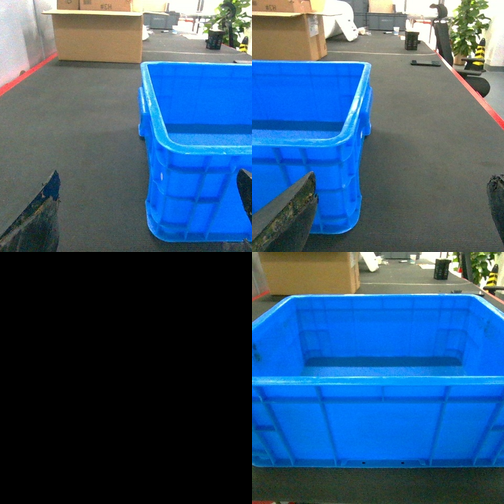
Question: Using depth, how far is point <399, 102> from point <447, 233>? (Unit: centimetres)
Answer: 50.2 centimetres

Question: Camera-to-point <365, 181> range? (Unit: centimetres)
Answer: 40.1 centimetres

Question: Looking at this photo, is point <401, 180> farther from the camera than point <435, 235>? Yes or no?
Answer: yes

